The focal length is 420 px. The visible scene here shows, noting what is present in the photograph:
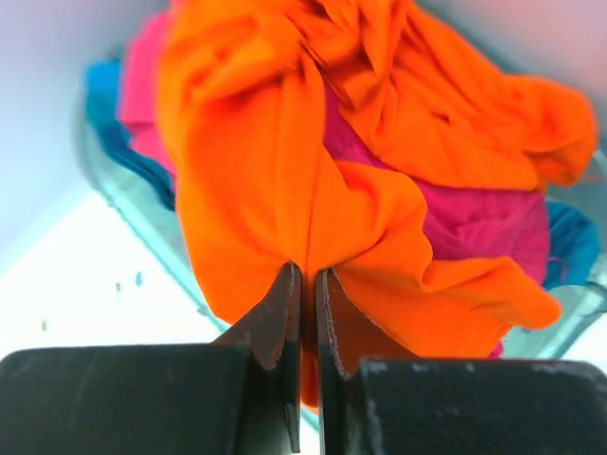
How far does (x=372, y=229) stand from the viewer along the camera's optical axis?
140 mm

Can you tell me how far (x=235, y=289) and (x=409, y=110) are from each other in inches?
6.71

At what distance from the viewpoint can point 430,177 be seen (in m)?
0.247

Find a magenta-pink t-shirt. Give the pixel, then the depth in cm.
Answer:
(474, 220), 24.0 cm

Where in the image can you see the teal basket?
(126, 193)

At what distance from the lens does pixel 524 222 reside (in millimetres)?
249

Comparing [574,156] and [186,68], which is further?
[574,156]

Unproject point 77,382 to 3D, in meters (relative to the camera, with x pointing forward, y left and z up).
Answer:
(0.033, 0.018, -0.012)

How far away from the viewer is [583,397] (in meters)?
0.031

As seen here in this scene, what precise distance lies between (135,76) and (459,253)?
23.0 centimetres

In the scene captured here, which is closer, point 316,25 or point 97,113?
point 316,25

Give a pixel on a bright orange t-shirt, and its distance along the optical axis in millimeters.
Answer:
[284,156], 150 millimeters

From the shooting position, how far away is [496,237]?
0.236m

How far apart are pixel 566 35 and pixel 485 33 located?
60 mm

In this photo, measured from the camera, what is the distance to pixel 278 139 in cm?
15.7

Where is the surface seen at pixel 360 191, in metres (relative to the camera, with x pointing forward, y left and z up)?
(0.149, -0.020, 0.013)

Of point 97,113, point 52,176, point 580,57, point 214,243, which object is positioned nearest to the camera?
point 214,243

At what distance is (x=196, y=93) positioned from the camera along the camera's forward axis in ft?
0.545

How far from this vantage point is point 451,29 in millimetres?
285

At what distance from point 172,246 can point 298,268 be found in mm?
172
